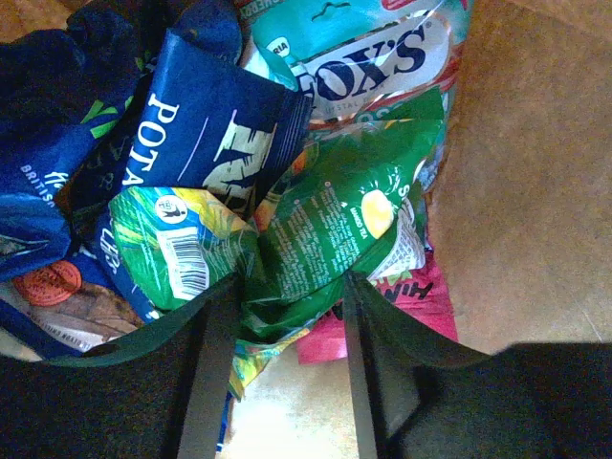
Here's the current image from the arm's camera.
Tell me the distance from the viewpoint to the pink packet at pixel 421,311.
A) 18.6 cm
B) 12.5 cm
A
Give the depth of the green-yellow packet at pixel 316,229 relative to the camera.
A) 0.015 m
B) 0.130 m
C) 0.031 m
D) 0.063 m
B
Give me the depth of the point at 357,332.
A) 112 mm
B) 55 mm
A
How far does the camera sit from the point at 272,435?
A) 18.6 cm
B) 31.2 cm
A
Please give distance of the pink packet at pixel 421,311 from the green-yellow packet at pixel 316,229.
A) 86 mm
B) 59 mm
A
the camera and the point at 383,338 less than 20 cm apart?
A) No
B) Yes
B
